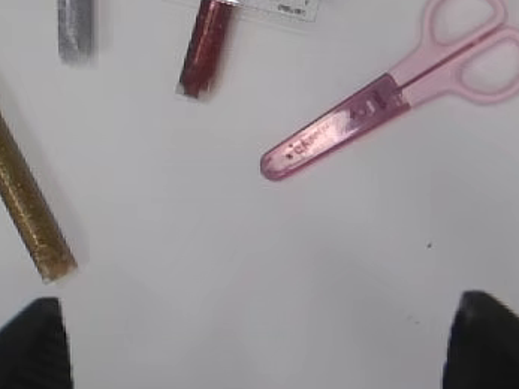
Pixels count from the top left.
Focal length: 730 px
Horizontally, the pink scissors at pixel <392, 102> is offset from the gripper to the right.
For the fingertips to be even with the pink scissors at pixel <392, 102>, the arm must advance 19.2 centimeters.
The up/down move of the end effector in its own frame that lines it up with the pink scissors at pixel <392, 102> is 3.2 centimeters down.
